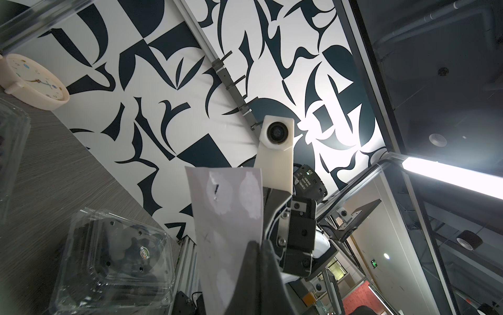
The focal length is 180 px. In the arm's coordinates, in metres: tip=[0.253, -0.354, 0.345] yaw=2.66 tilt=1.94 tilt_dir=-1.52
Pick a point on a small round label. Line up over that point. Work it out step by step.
Small round label: at (144, 252)
Where the gripper would land: (231, 273)
Error right in the picture: about -0.064 m
Error up in the picture: about 0.277 m
Picture right, in the arm's axes = (cos(yaw), sin(yaw)) = (cos(2.66), sin(2.66)) = (-0.886, 0.463)
Picture up, in the arm's axes = (-sin(yaw), cos(yaw)) = (-0.463, -0.886)
Move = error right * picture right + error up * picture up = -0.064 * (-0.886, 0.463) + 0.277 * (-0.463, -0.886) = (-0.072, -0.275) m
Goal = tip + move = (0.253, -0.354) + (-0.072, -0.275) = (0.181, -0.629) m
Distance to move = sqrt((-0.072)^2 + (-0.275)^2) = 0.284 m
Lined up before moving (within 0.02 m)? 0.284 >= 0.02, so no
